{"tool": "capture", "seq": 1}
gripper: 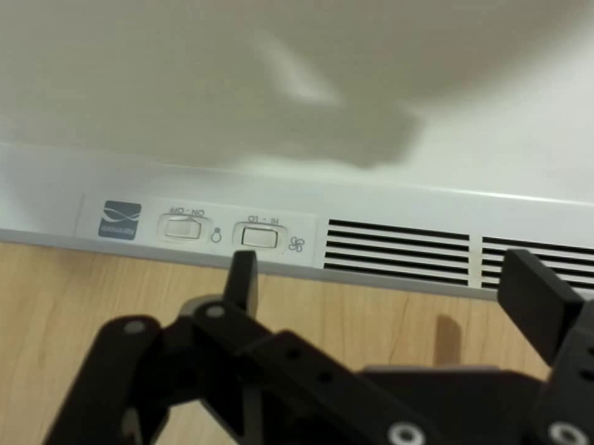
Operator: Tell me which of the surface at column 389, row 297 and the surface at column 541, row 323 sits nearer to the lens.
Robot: It looks like the surface at column 541, row 323 is nearer.
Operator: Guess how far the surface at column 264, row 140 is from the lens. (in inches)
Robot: Depth: 10.1 in.
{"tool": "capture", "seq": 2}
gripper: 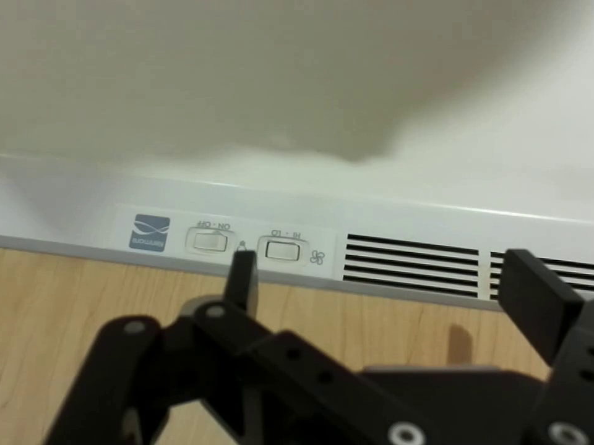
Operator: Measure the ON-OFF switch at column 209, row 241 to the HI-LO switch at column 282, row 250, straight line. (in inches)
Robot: Just about 1.8 in.
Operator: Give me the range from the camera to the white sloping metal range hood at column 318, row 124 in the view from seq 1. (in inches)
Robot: Close to 9.6 in.
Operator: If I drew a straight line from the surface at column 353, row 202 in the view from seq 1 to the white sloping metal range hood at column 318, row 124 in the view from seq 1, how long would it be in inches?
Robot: Straight line: 2.1 in.
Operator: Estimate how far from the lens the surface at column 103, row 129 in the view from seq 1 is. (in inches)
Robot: About 10.5 in.
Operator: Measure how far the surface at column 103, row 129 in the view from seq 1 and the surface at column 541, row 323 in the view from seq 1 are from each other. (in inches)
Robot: I'd say 9.5 in.
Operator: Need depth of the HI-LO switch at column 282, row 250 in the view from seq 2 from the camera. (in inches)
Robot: 11.2 in.
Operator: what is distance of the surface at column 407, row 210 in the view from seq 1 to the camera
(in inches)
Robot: It's 10.5 in away.
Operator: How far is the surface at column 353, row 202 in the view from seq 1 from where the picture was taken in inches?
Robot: It's about 10.6 in away.
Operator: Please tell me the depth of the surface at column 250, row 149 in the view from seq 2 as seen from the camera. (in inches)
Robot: 10.7 in, roughly.
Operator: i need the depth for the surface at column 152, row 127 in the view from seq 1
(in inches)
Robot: About 10.2 in.
